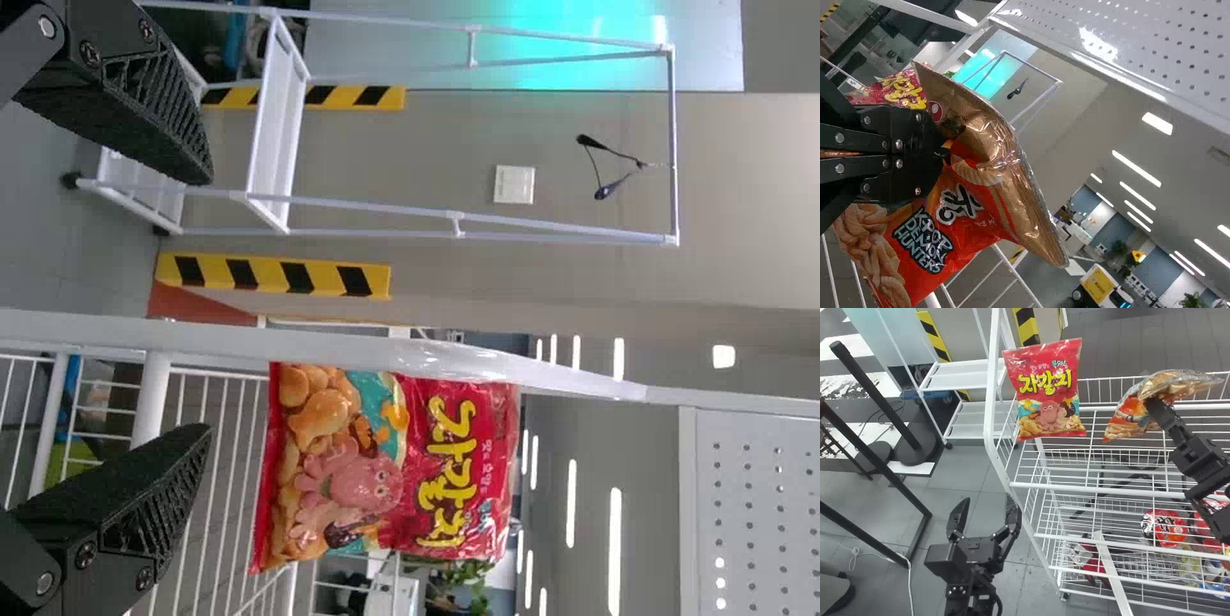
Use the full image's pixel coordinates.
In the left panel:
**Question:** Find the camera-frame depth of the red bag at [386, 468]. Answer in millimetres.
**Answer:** 381

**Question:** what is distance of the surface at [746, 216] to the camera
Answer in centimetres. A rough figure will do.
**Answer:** 146

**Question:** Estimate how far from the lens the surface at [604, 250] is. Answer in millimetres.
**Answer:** 1491

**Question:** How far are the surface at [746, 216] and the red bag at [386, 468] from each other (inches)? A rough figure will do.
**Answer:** 60

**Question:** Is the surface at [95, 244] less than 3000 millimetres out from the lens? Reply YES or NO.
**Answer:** YES.

